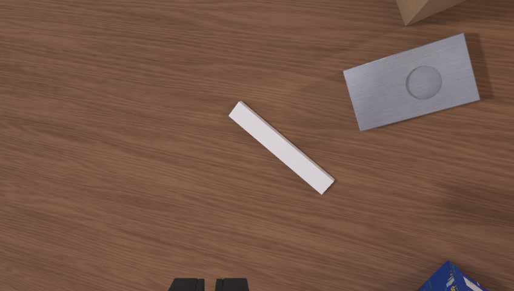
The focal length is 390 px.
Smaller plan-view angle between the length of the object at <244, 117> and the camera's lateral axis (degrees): 38
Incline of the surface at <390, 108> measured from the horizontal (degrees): 0
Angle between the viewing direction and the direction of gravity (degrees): 21
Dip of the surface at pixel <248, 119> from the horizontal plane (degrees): 0
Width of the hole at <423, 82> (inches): 0.8
